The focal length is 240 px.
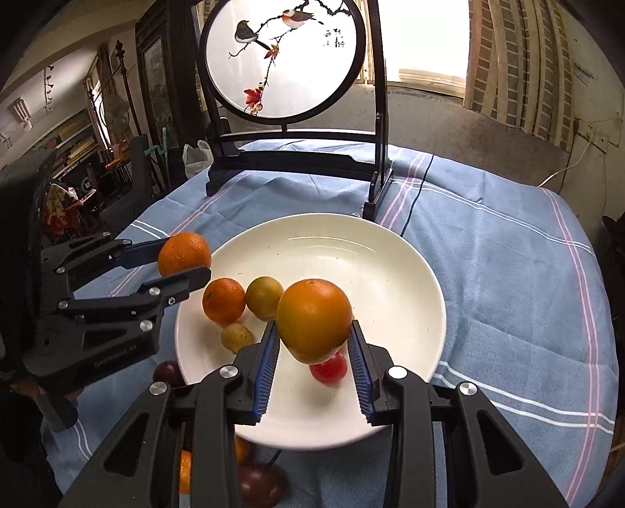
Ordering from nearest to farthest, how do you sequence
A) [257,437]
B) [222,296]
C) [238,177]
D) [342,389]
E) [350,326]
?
[350,326] < [257,437] < [342,389] < [222,296] < [238,177]

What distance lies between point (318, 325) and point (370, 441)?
0.416ft

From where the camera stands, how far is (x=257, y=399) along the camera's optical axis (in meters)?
0.07

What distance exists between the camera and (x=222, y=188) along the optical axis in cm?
46.6

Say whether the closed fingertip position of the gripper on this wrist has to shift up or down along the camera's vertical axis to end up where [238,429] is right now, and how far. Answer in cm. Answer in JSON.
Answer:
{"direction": "down", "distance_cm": 8.0}

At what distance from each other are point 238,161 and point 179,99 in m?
1.18

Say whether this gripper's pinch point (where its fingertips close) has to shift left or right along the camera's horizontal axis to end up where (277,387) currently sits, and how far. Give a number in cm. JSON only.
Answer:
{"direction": "left", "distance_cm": 3.3}

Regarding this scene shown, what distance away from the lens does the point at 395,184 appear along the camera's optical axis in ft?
1.33

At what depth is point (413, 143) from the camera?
875mm

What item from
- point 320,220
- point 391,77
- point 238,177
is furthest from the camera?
point 391,77

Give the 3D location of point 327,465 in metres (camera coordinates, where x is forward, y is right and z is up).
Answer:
(0.134, 0.010, -0.150)

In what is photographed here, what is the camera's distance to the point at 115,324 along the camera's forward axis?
0.09 m

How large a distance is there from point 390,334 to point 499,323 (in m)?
0.13

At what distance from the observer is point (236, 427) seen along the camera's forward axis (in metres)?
0.14

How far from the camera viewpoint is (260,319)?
0.23 m

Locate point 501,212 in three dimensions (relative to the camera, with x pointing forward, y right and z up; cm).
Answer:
(32.2, 32.9, 9.4)

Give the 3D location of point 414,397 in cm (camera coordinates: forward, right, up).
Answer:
(6.1, 3.0, -4.0)

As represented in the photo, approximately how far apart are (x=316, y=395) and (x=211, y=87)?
0.51 m

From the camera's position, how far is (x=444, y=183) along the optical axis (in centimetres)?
39.0

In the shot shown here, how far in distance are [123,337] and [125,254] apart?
0.09m

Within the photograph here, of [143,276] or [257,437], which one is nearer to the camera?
[257,437]

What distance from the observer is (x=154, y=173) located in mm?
1580

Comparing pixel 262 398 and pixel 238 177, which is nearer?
pixel 262 398

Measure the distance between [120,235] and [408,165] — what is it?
63.4cm

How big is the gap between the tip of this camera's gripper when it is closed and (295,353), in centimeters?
2.5

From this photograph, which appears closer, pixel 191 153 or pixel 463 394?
pixel 463 394

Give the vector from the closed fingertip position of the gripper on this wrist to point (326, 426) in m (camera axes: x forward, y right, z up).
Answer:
(0.018, 0.008, -0.081)
